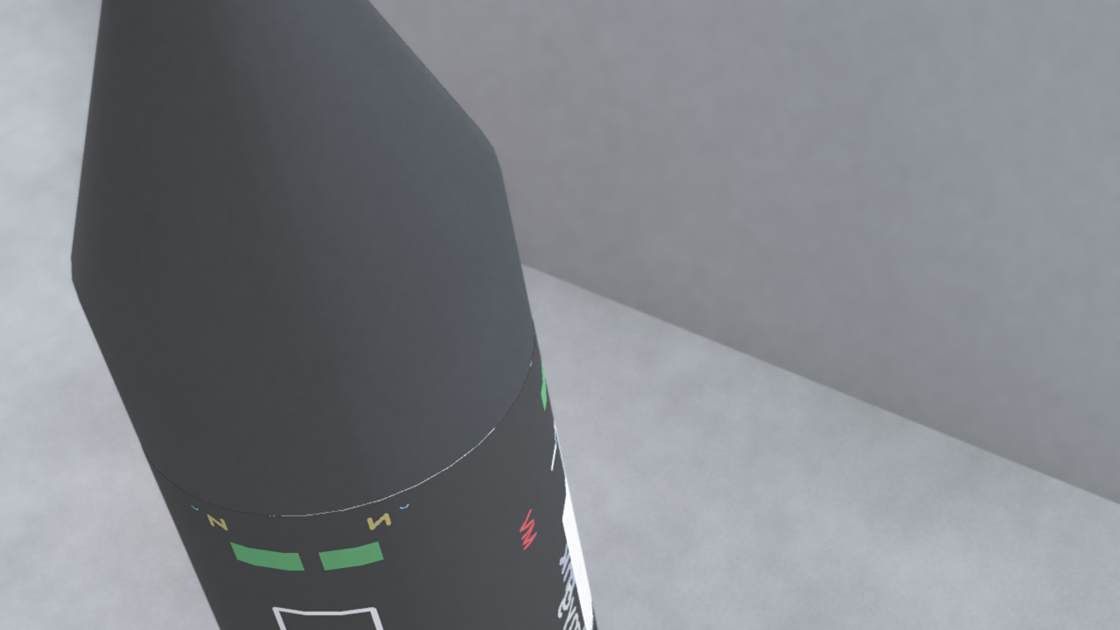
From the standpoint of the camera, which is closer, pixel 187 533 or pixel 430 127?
pixel 430 127

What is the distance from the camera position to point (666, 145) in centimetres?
50.5

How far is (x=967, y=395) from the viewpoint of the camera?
0.490 m

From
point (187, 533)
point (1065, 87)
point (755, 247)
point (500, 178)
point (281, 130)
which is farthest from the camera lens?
point (755, 247)

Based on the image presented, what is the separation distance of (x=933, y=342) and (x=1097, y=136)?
93 mm

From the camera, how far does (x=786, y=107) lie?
465 mm

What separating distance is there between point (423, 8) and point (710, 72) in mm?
104

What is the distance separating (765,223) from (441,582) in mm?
201

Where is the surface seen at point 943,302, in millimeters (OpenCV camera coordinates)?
(100, -3, 473)

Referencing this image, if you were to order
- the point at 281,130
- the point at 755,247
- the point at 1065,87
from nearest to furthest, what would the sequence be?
the point at 281,130 < the point at 1065,87 < the point at 755,247

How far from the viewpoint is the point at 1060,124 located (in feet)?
1.353

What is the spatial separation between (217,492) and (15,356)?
302 mm

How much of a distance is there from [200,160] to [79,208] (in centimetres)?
3.7

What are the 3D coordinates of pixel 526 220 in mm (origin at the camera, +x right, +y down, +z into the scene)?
(-11, -30, 570)

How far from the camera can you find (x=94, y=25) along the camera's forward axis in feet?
2.421

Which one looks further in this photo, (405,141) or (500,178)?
(500,178)

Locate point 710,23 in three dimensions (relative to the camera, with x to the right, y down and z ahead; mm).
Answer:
(38, -75, 464)

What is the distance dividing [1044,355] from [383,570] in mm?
211

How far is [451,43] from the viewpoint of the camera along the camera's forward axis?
0.538m

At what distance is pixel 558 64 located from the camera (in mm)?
512

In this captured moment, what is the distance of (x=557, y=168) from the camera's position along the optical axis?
543mm

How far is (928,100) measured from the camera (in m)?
0.433
